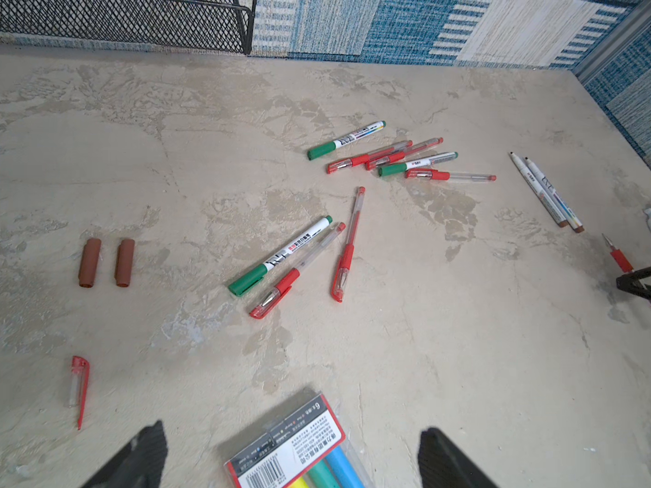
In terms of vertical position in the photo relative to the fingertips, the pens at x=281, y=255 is further up.
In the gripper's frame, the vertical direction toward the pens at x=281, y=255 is down.
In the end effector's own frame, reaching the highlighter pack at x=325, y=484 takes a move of 2.9 cm right, 16.5 cm down and 8.5 cm forward.
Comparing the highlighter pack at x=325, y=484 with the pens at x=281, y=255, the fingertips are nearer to the highlighter pack.
